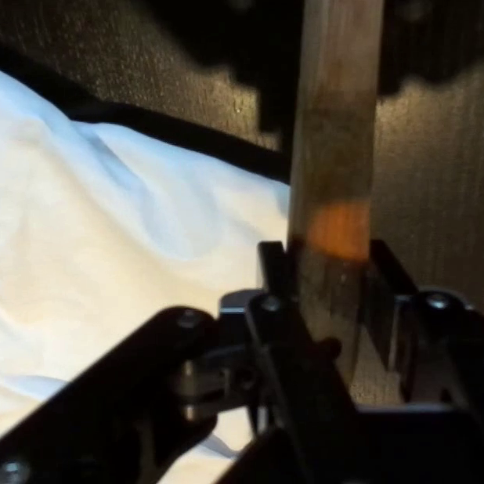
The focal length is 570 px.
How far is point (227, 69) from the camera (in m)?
0.208
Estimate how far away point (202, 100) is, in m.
0.216
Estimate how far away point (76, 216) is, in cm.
22.0
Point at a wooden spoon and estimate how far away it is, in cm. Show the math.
Location: (340, 62)
Endpoints: (293, 149), (373, 154)
Span in pixels = √((373 − 293)² + (154 − 149)²) = 80 px
Actual span ≈ 2.1 cm
Depth = focal length × actual span ÷ span in pixels = 570 × 2.1 ÷ 80 = 15.0 cm
